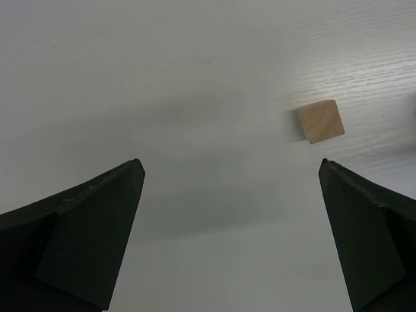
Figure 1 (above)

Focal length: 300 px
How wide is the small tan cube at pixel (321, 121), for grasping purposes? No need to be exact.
3 cm
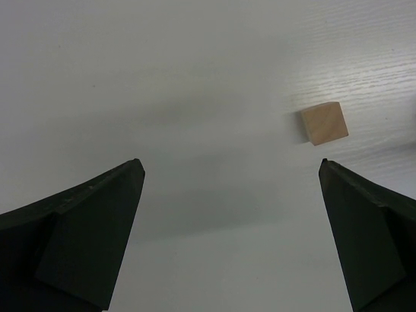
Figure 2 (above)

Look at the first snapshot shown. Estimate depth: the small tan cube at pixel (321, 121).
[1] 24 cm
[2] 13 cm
1
